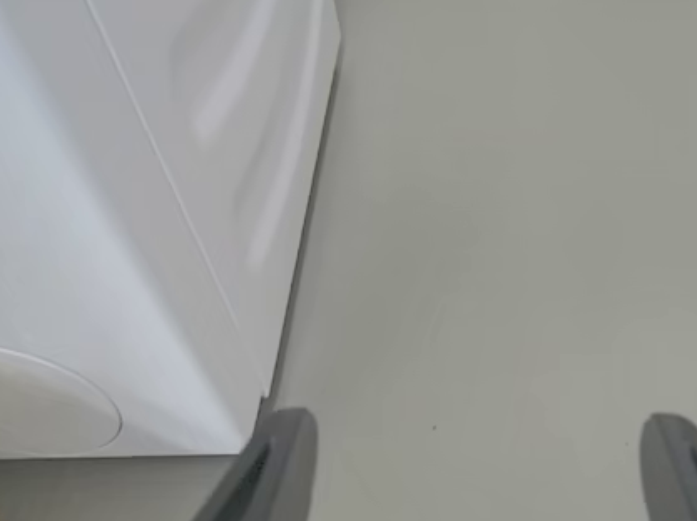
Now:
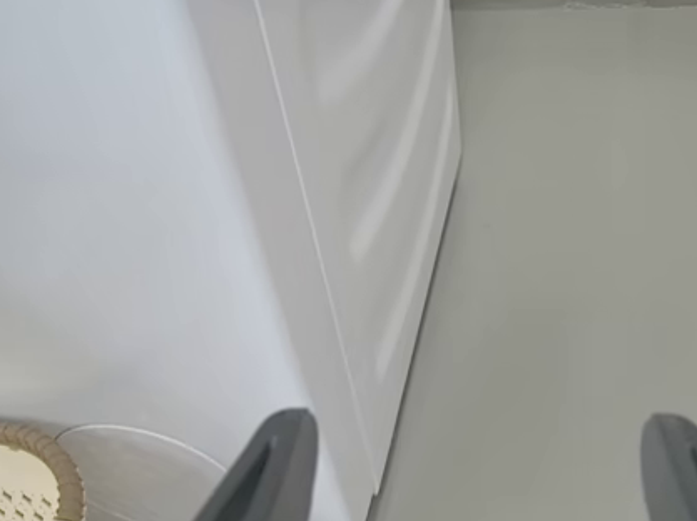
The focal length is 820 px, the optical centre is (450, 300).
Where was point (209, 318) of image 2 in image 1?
[17, 206]
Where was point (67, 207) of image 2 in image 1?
out of view
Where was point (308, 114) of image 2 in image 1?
out of view
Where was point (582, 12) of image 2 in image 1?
out of view
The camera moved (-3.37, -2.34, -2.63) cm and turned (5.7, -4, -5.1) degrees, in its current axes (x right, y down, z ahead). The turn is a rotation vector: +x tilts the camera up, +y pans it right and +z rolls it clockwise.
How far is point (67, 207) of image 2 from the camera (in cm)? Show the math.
Same point in image 1: out of view, so can't triangulate
Estimated depth: about 28.9 cm
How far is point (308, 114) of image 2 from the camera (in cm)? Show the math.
Same point in image 1: out of view, so can't triangulate
Estimated depth: about 33.3 cm
